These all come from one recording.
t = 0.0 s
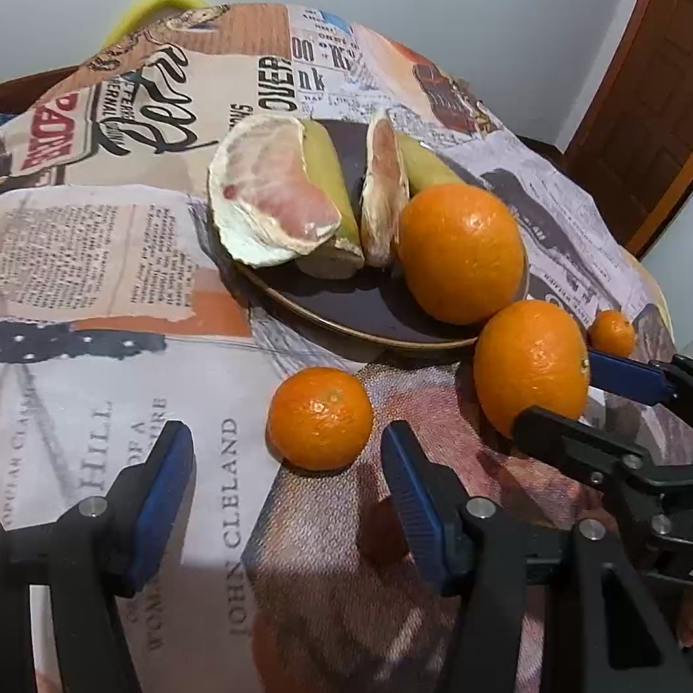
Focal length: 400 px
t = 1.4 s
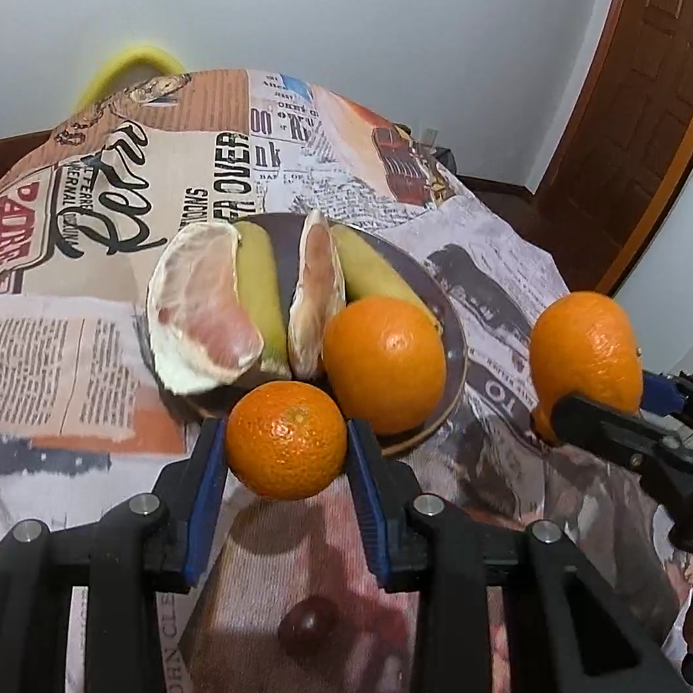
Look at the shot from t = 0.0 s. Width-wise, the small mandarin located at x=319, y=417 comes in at four centimetres.
